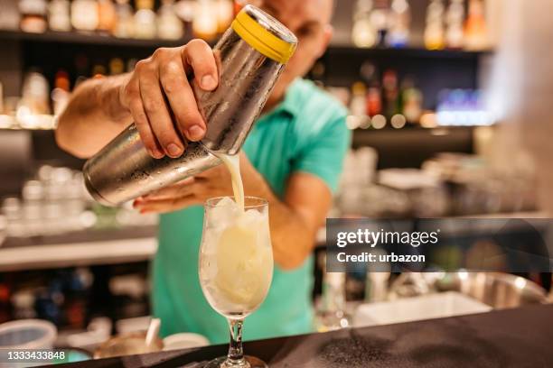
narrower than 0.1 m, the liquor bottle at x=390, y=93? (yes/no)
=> Yes.
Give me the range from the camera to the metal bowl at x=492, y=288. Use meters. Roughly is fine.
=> 1.9
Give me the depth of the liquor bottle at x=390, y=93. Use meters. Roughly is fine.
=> 3.7
